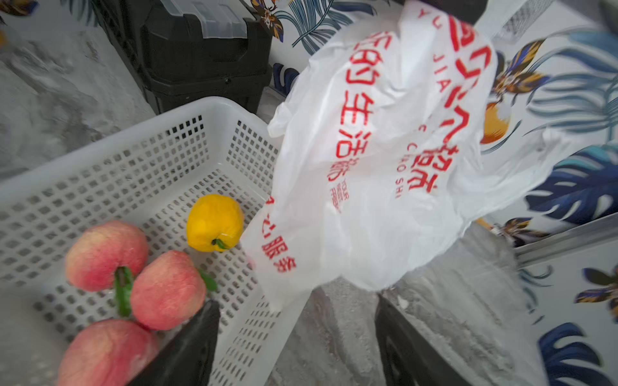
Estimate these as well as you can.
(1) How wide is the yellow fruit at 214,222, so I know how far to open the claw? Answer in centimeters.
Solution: The breadth of the yellow fruit at 214,222 is about 6.9 centimeters.
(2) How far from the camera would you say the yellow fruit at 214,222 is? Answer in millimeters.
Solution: The range from the camera to the yellow fruit at 214,222 is 271 millimeters.
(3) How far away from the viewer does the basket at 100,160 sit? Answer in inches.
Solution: Relative to the camera, the basket at 100,160 sits at a depth of 9.0 inches.
